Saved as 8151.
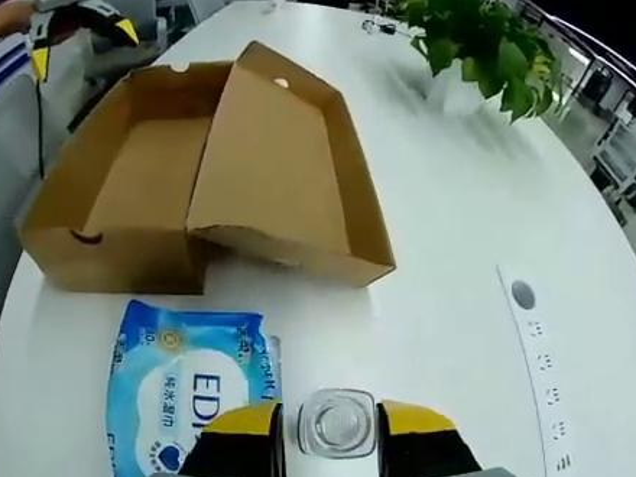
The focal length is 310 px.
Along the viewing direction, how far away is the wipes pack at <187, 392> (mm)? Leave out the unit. 162
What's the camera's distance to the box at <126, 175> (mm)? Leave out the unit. 312
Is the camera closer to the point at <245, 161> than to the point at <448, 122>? Yep.
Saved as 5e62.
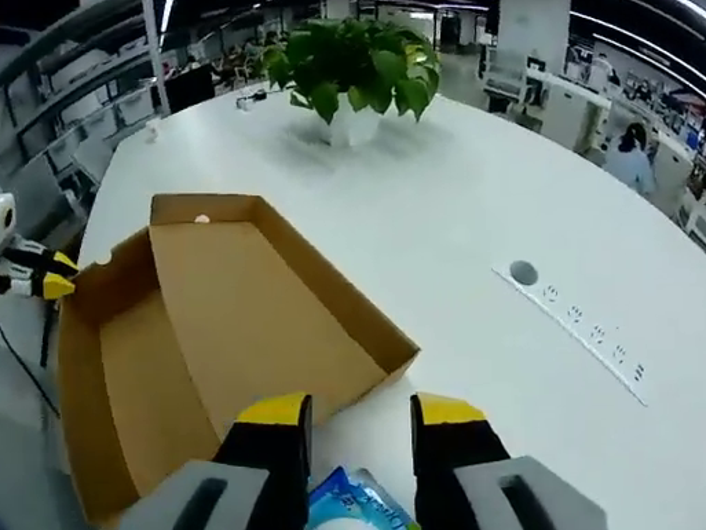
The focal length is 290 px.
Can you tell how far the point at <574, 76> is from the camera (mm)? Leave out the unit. 2930
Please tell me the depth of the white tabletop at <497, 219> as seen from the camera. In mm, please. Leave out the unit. 396
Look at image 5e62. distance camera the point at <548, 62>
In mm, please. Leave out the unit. 3138
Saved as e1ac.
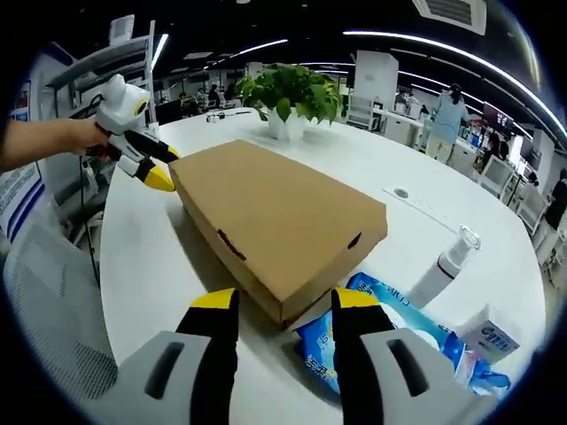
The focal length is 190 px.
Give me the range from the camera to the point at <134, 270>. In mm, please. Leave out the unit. 198
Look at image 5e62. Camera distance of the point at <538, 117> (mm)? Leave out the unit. 2369
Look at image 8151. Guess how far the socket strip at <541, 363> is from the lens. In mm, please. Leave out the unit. 250
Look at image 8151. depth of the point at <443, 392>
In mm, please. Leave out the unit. 222
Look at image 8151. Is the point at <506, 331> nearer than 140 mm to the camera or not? Nope.
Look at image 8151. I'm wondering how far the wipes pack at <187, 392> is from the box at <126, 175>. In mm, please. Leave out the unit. 275
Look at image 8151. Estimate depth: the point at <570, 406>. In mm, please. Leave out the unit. 217
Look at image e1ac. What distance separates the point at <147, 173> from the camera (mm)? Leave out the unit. 205
